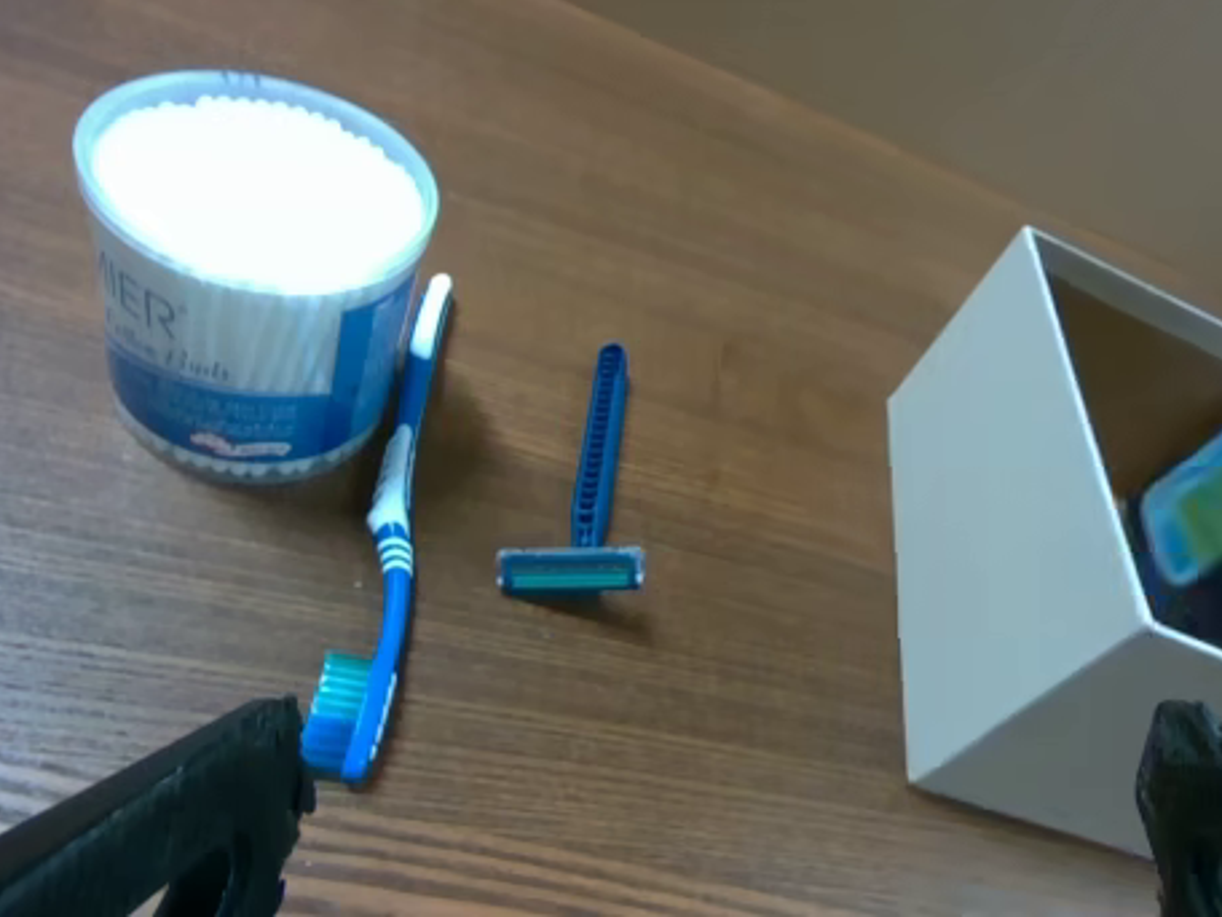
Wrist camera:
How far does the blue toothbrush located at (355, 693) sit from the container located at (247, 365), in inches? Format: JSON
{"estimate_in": 3.4}

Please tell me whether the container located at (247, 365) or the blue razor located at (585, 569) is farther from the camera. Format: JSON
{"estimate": "blue razor"}

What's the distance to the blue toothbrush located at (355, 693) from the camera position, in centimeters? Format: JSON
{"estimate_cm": 21.6}

